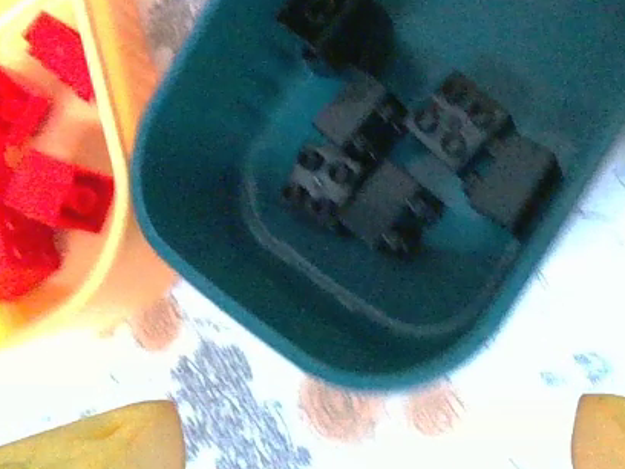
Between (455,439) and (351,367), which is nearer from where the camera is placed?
(351,367)

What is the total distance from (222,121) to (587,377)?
0.186m

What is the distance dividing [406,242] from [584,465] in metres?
0.156

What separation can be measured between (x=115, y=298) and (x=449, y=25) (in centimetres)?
19.0

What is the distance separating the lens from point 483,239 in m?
0.241

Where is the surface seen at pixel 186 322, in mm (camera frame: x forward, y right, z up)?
(303, -61, -43)

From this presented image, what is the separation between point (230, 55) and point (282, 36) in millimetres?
30

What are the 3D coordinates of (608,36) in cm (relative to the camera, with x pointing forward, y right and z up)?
(23.0, 12.1, 8.1)

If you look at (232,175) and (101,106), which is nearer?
(101,106)

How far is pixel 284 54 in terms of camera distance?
278 millimetres

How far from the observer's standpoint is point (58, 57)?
1.062 feet

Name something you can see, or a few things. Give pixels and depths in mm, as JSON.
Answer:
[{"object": "teal bin", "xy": [213, 140], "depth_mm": 272}]

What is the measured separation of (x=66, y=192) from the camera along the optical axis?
0.303 metres

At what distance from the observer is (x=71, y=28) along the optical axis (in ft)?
1.090

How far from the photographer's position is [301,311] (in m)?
0.242

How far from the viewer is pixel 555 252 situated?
0.758ft

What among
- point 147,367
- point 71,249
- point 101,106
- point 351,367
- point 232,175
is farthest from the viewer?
point 71,249

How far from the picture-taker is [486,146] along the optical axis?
0.233 metres
